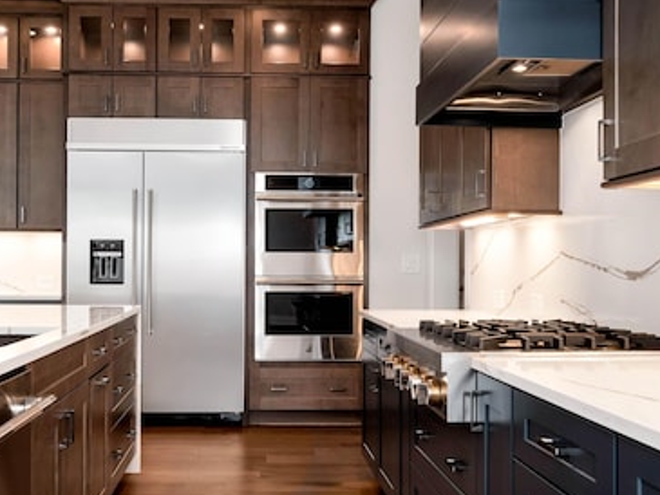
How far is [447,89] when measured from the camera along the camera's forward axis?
2.38m

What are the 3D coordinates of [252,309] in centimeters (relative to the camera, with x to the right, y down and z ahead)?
(-54, 43, 474)

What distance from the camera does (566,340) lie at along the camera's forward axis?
220 centimetres

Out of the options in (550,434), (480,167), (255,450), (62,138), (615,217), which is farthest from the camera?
(62,138)

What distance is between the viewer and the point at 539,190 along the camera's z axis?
2.94 m

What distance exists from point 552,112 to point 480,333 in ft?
3.49

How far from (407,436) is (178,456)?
176 centimetres

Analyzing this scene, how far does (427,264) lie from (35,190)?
2.86 m

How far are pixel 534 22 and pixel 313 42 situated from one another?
312 centimetres

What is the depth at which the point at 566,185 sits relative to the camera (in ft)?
9.46

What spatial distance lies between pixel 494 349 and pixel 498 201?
3.10 feet

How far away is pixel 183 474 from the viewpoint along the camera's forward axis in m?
3.60

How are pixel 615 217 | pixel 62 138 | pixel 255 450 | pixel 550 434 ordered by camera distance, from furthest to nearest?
1. pixel 62 138
2. pixel 255 450
3. pixel 615 217
4. pixel 550 434

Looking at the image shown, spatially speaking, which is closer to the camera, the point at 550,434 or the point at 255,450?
the point at 550,434

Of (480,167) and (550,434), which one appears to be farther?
(480,167)

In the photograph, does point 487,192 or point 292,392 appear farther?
point 292,392

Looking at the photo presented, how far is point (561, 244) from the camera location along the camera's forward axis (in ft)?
9.62

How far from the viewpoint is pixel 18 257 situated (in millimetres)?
5072

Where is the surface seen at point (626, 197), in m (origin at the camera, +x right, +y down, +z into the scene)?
(1.01, -0.17, 2.44)

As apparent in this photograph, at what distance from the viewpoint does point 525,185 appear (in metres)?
2.93

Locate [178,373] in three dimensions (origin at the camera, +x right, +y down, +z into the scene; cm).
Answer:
(-104, 86, 463)

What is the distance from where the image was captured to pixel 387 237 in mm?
4876

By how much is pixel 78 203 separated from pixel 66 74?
0.93 meters
